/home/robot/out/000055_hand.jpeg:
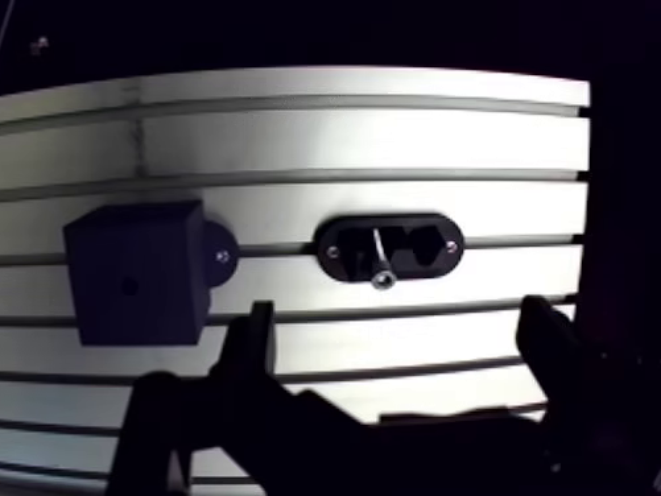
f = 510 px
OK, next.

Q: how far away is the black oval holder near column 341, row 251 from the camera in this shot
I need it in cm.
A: 33.9 centimetres.
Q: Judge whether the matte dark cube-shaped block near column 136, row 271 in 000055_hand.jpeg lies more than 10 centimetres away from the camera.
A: Yes.
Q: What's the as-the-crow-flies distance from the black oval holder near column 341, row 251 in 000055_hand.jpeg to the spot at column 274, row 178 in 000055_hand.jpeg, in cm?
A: 6.7 centimetres.
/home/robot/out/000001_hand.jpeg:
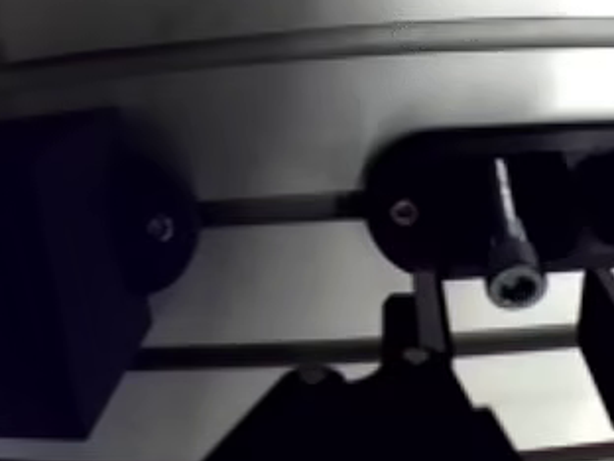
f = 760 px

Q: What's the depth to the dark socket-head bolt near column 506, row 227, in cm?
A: 19.2 centimetres.
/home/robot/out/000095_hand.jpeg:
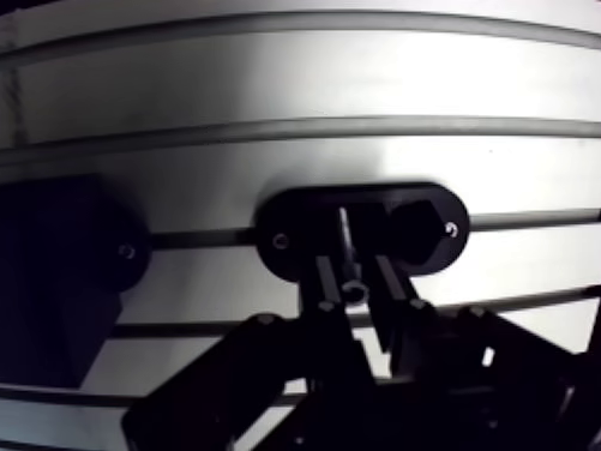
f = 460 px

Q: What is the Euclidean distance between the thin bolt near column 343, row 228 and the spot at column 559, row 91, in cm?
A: 14.1 centimetres.
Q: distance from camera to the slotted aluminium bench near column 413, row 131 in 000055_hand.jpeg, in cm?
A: 33.6 centimetres.
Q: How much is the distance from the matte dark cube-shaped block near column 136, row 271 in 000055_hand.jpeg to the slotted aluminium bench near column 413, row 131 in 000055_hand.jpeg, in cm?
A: 20.1 centimetres.
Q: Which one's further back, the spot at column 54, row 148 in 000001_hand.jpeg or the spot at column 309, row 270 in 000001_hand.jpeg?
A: The spot at column 309, row 270 in 000001_hand.jpeg.
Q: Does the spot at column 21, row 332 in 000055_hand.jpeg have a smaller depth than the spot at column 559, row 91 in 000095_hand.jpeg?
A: No.
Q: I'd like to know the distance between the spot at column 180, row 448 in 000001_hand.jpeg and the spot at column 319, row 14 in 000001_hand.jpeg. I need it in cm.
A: 16.0 centimetres.
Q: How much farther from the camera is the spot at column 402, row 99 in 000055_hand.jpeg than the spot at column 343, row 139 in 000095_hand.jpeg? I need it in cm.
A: 12.7 centimetres.
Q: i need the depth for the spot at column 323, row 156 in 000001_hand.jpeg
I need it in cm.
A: 22.9 centimetres.
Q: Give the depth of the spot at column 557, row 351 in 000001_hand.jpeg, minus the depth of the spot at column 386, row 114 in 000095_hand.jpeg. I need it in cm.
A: 3.5 centimetres.
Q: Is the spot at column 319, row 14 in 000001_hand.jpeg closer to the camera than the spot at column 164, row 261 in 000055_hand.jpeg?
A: Yes.
